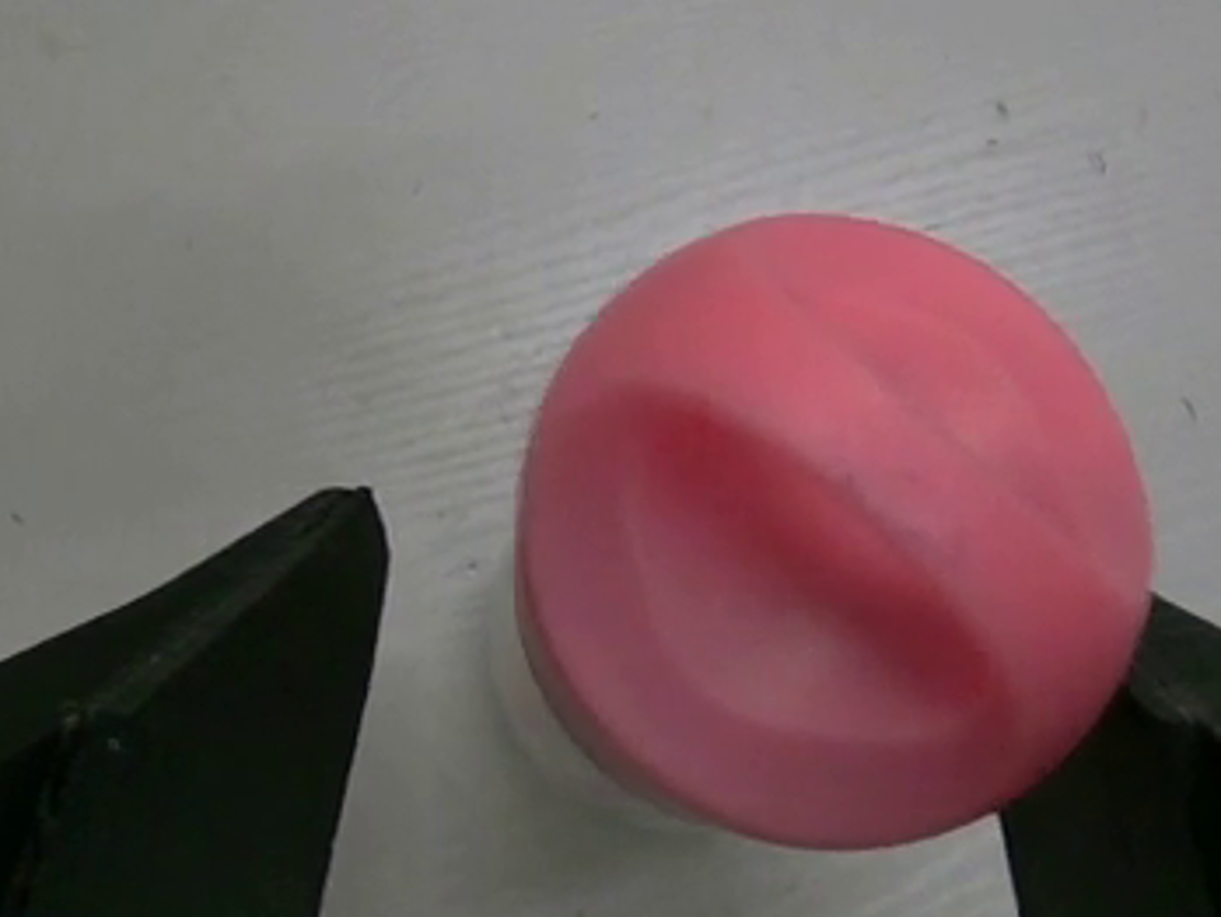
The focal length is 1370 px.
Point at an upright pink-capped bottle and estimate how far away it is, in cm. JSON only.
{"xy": [834, 526], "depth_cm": 7.5}
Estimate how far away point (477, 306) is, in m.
0.209
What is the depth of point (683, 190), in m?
0.218
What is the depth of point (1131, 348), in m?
0.223
